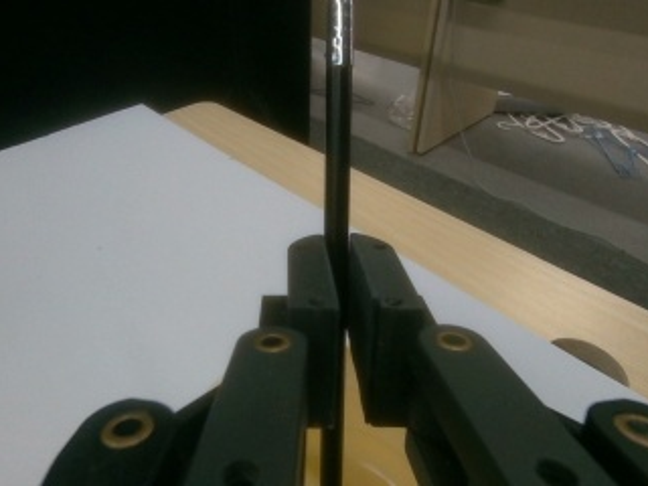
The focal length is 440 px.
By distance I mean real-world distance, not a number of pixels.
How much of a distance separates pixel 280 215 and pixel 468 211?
1322 millimetres

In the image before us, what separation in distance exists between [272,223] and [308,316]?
305 millimetres

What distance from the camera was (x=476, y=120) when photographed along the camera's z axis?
206.2 cm

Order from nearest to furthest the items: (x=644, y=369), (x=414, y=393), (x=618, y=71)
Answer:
(x=414, y=393), (x=644, y=369), (x=618, y=71)

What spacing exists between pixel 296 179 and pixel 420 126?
1.422m

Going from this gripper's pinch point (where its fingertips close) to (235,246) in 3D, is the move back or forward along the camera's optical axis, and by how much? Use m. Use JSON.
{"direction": "forward", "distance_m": 0.237}

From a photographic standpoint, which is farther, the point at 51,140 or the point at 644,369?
the point at 51,140

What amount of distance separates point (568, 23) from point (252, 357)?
5.183 ft

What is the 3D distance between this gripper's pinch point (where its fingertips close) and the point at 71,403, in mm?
213

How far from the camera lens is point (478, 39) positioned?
59.01 inches

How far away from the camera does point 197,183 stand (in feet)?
1.374

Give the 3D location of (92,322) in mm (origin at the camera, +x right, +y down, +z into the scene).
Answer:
(-157, 54, 287)

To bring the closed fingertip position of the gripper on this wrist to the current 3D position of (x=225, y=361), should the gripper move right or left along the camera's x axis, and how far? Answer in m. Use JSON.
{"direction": "left", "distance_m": 0.062}

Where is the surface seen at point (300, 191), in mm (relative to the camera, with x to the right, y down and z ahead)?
(-24, -52, 447)

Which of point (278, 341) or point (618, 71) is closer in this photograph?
point (278, 341)

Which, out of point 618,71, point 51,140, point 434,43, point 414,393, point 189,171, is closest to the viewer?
point 414,393

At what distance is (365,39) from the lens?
5.905 feet

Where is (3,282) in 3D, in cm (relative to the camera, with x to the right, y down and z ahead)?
(-24.0, 3.0, 31.1)

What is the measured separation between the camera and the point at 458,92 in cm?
181.6

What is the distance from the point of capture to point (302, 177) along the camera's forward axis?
46.7cm

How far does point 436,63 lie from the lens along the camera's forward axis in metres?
1.620

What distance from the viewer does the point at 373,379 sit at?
2.99 inches

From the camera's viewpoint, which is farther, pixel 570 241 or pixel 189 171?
pixel 570 241

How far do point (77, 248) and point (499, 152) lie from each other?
184.5cm

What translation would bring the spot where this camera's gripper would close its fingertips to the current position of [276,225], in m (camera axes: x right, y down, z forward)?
(-0.042, -0.021, 0.258)

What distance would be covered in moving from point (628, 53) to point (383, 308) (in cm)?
153.9

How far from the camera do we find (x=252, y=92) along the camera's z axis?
126.1cm
